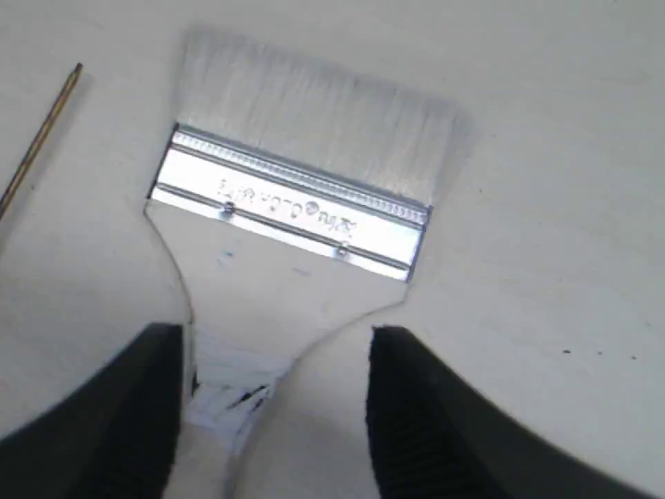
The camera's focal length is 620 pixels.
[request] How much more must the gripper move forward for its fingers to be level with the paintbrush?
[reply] 10.7 cm
